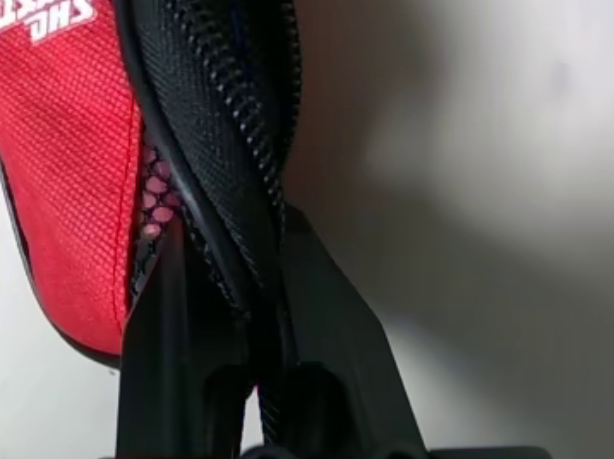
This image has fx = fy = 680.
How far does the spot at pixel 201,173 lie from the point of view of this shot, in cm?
9.3 cm

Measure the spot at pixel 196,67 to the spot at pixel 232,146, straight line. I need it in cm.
1.2 cm

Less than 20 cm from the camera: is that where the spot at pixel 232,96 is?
yes

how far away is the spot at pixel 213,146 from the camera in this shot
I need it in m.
0.093 m

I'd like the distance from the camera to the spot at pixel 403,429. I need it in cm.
8.0 cm

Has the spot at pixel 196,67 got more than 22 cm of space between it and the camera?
no

